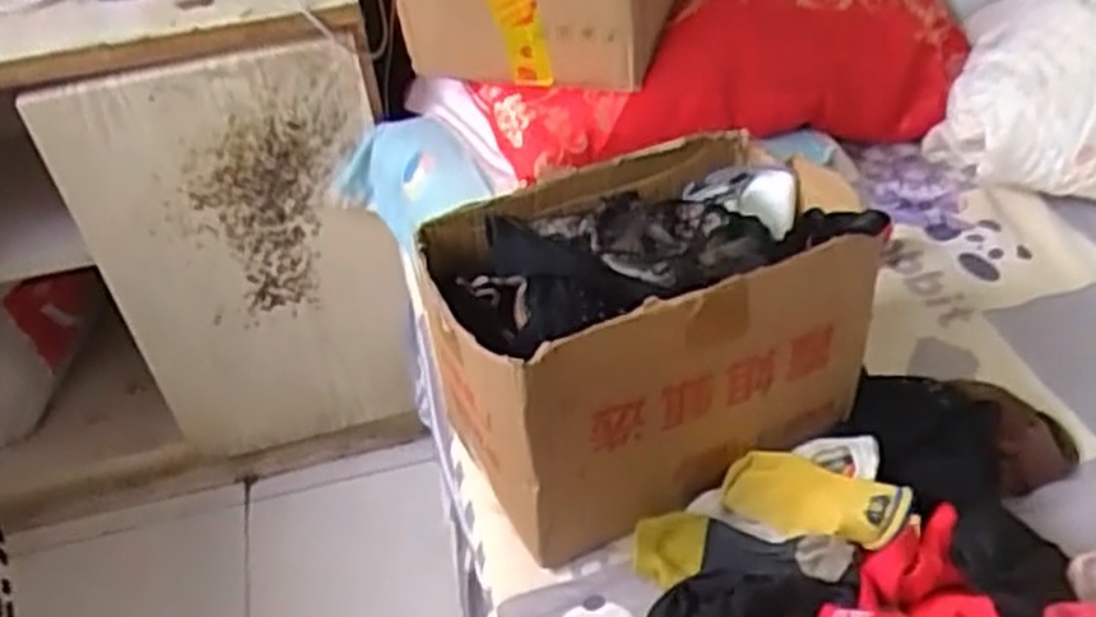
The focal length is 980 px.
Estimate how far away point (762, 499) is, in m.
0.724
